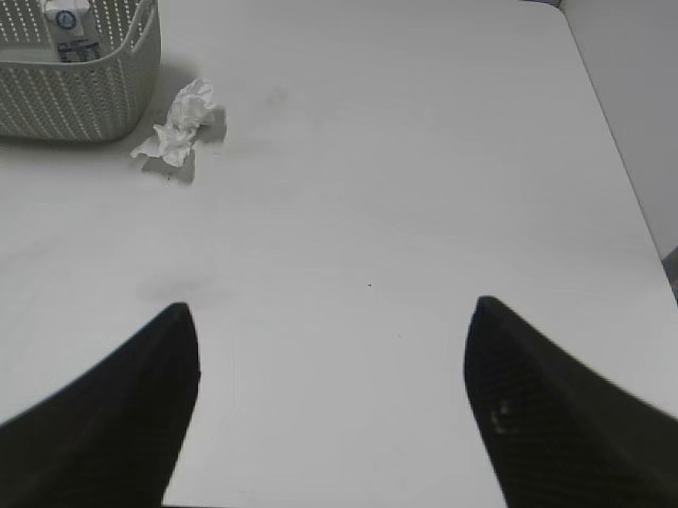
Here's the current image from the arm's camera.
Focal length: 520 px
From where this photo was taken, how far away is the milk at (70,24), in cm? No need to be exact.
41 centimeters.

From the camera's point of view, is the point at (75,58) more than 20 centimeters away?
Yep.

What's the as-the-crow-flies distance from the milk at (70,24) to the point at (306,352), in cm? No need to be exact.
32 centimeters.

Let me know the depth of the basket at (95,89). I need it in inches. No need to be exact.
15 inches.

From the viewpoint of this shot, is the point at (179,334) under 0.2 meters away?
Yep.

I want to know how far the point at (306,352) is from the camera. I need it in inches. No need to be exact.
14 inches.

